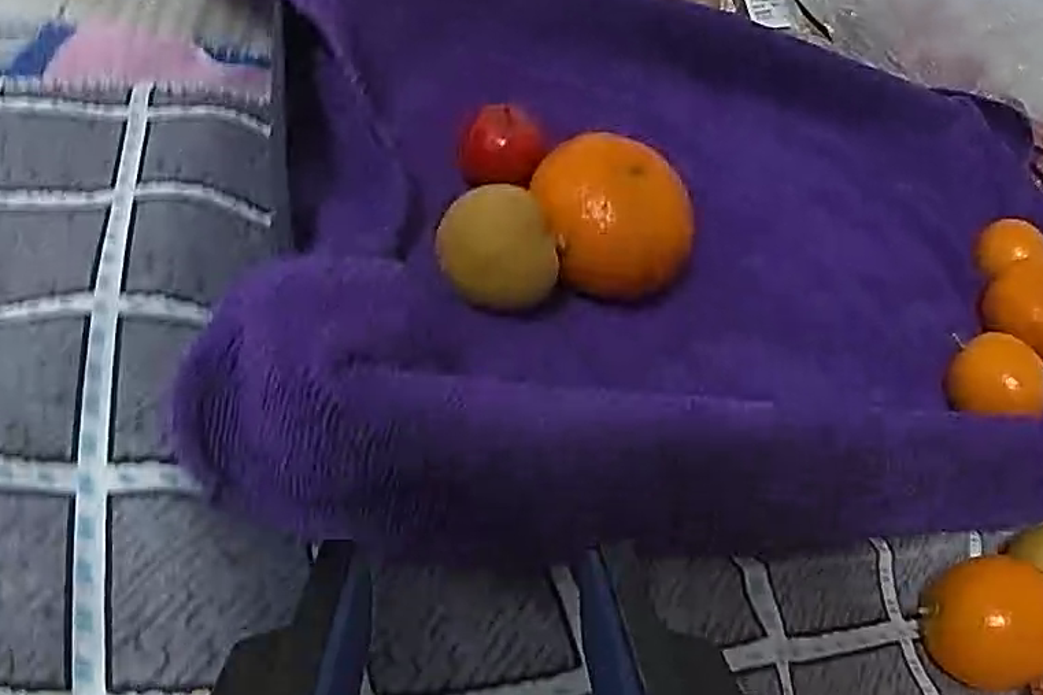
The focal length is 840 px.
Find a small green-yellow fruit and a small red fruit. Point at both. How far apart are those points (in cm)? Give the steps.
Small green-yellow fruit: at (491, 239), depth ~ 17.5 cm
Small red fruit: at (499, 152), depth ~ 21.0 cm
Gap in the image plane ~ 2.7 cm
Depth gap = 21.0 - 17.5 = 3.5 cm
Straight-line distance = sqrt(gap in the image plane**2 + depth gap**2) = sqrt(2.7**2 + 3.5**2) = 4.4 cm
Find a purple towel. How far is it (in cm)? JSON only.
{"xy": [765, 406], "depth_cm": 14.7}
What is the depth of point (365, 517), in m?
0.133
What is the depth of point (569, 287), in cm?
20.2
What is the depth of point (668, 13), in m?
0.299
